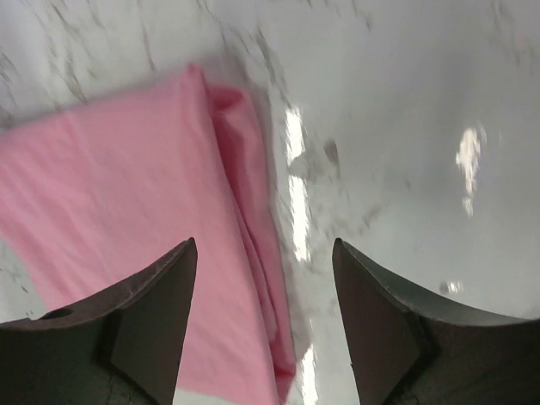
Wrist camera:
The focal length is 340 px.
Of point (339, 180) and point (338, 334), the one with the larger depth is point (338, 334).
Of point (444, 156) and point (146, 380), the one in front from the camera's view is point (146, 380).
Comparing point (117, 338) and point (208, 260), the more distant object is point (208, 260).
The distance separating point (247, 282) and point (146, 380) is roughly 12 cm.
